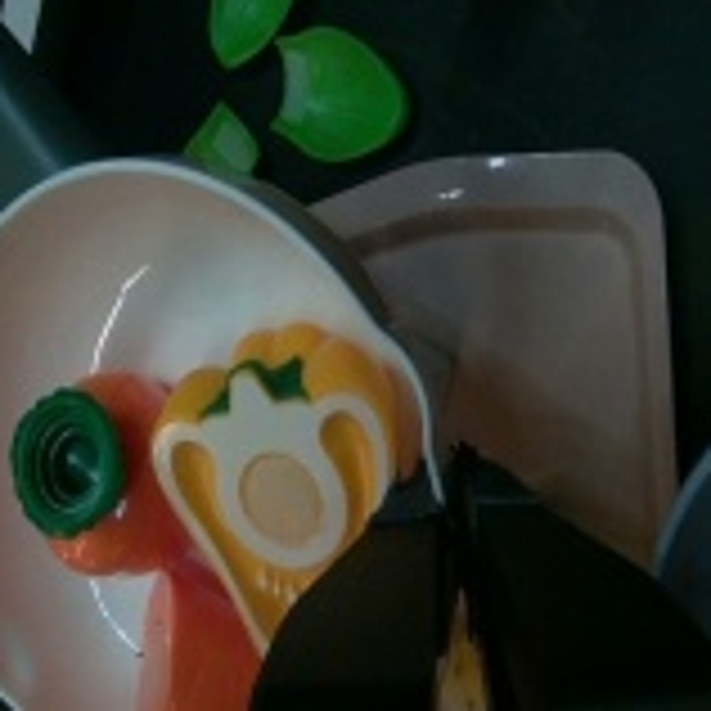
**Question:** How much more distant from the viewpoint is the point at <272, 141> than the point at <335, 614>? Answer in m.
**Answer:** 0.190 metres.

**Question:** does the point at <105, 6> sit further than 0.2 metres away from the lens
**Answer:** Yes.

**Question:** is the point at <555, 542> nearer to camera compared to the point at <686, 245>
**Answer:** Yes.

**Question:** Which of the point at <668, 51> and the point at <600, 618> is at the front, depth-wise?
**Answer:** The point at <600, 618>.

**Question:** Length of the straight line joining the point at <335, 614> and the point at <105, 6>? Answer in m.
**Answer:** 0.276 metres.

